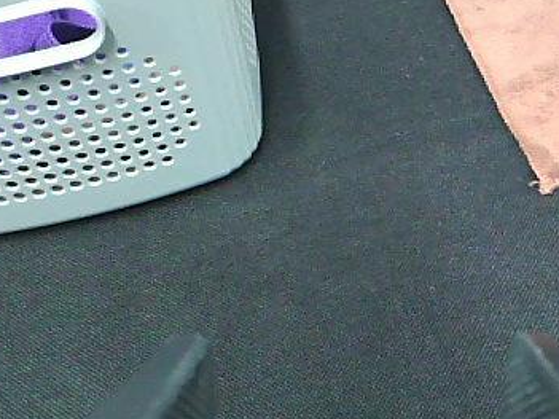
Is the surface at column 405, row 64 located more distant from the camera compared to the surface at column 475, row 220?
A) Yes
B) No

A

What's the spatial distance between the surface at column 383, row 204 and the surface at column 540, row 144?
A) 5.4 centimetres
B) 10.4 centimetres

B

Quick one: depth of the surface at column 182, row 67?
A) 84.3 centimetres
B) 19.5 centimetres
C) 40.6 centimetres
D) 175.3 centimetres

C

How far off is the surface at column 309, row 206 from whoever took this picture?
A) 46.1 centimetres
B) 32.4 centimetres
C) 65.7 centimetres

A

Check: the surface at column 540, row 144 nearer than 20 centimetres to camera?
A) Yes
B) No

B

